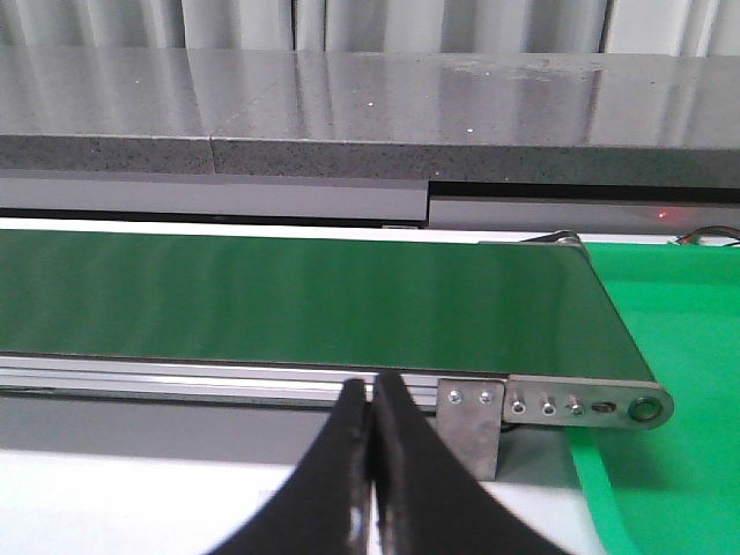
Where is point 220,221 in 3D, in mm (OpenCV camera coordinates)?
(-160, -47, 623)

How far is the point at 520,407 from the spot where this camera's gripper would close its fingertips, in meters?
0.19

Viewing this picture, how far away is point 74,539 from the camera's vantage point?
283 millimetres

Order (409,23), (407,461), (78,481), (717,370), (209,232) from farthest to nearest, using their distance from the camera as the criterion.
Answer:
1. (409,23)
2. (209,232)
3. (717,370)
4. (78,481)
5. (407,461)

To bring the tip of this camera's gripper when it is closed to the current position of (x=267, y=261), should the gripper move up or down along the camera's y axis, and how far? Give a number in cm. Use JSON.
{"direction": "up", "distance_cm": 3.3}

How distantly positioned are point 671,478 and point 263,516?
31.2cm

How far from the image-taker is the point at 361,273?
1.234 feet

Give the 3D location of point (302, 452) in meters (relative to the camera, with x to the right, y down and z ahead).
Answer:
(-0.037, 0.110, 0.333)

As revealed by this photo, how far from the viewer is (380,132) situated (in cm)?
58.1

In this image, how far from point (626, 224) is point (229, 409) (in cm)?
44.3

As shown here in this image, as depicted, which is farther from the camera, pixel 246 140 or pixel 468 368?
pixel 246 140

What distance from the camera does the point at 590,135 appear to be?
564 mm

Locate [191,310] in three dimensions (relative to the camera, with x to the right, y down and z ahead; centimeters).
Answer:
(-10.4, 2.7, 33.9)

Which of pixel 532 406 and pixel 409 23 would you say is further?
pixel 409 23

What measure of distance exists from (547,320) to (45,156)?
0.53m

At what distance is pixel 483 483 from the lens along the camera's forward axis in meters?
0.31

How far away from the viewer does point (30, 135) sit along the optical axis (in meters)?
0.58

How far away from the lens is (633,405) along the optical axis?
27.9 centimetres

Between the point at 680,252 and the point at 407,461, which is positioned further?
the point at 680,252

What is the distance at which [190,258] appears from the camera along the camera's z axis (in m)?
0.40

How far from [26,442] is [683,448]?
383 mm

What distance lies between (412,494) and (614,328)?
0.28 metres

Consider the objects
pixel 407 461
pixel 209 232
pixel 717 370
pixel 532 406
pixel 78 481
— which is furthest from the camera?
pixel 209 232

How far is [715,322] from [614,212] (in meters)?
0.17

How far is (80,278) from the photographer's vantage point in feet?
1.22

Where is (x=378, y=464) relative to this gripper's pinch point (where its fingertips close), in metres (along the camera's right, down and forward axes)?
(-0.001, -0.001, -0.027)

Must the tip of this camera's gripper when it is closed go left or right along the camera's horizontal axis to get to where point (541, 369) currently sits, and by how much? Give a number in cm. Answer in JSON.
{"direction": "right", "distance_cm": 8.5}
